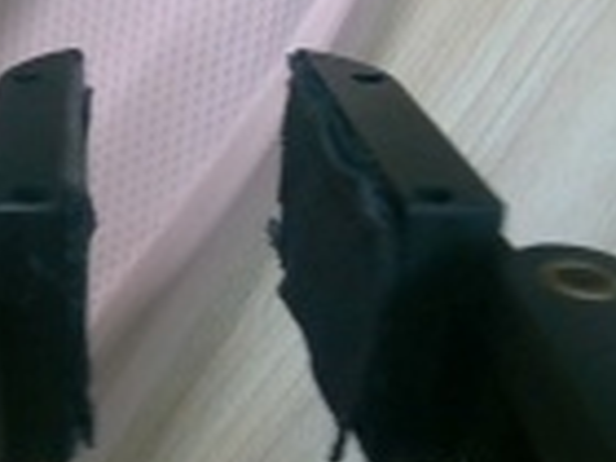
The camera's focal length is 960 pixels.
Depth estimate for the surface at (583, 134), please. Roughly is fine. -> Looking through the camera, the surface at (583, 134) is about 18 cm away.
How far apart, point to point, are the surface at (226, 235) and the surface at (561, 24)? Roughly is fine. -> The surface at (226, 235) and the surface at (561, 24) sit about 7 cm from each other.
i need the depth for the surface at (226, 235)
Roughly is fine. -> The camera sees the surface at (226, 235) at a depth of 17 cm.
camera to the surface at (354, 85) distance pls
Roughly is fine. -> Seen from the camera, the surface at (354, 85) lies at a depth of 10 cm.
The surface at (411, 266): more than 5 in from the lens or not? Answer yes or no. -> No.
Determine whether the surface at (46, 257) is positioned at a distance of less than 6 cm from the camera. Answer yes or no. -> No.
